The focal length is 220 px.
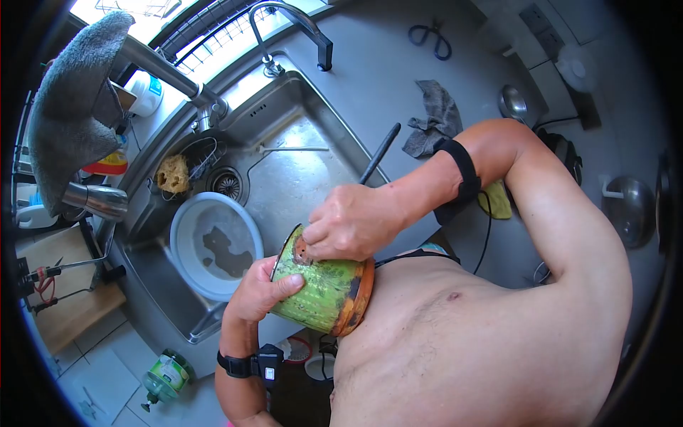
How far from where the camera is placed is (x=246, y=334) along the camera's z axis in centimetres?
25.7

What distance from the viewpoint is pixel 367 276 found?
29.8 centimetres

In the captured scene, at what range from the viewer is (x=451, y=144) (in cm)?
24.8

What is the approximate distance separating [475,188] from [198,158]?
68.6 centimetres

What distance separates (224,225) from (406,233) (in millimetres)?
527

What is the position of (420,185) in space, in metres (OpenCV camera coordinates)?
(0.095, -0.023, 0.250)

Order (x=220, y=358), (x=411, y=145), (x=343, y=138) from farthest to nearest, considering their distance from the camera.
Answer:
(x=343, y=138) → (x=411, y=145) → (x=220, y=358)

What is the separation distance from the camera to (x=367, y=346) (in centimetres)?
23.9

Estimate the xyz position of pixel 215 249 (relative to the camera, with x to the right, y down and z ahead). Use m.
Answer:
(-0.408, 0.145, 0.619)

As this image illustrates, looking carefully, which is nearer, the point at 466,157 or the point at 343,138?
the point at 466,157

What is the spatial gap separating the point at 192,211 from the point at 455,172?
70.0 cm

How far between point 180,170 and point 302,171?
360mm

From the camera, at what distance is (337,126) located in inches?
24.24

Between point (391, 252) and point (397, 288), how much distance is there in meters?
0.145

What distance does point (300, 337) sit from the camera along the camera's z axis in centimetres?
135.7

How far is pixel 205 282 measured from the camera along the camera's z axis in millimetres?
581

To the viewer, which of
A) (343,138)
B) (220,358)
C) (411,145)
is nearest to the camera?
(220,358)

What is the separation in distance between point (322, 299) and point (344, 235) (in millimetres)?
116

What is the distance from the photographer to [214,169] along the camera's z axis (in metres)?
0.619

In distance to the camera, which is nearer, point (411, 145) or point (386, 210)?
point (386, 210)

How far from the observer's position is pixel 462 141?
0.239 meters

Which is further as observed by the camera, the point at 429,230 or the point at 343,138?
the point at 343,138

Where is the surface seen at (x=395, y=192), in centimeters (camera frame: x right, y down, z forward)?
(6.5, -1.5, 25.6)
